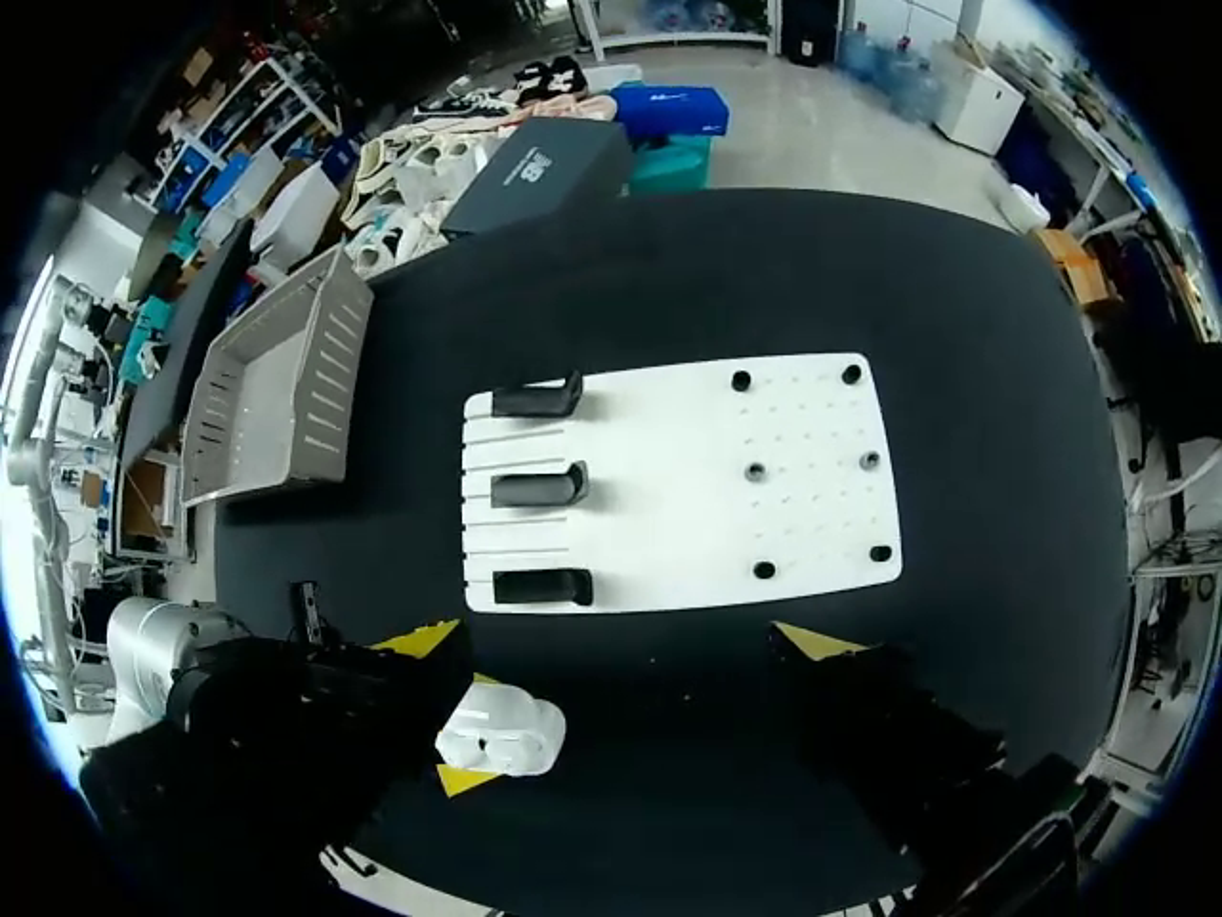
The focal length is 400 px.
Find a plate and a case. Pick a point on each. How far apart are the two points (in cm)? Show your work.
Plate: pixel (669, 423), depth ~ 25.7 cm
Case: pixel (501, 730), depth ~ 11.5 cm
Gap across the image ~ 14.3 cm
Depth gap = 25.7 - 11.5 = 14.2 cm
Total distance = sqrt(gap across the image**2 + depth gap**2) = sqrt(14.3**2 + 14.2**2) = 20.2 cm
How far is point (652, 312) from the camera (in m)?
0.284
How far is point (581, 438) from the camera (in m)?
0.266
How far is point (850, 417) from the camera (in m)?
0.235
